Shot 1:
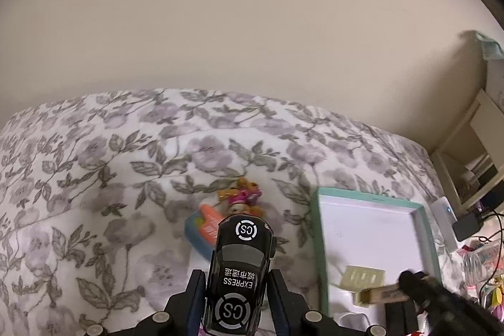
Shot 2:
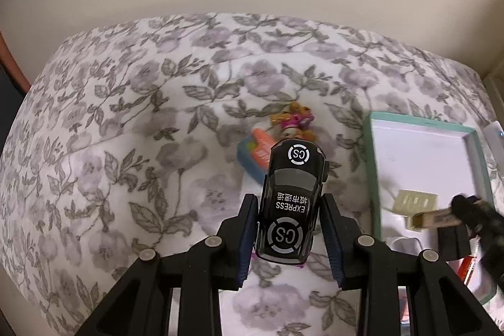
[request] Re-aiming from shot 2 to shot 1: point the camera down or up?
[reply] up
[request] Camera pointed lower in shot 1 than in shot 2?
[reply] no
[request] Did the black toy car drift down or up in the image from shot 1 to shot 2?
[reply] up
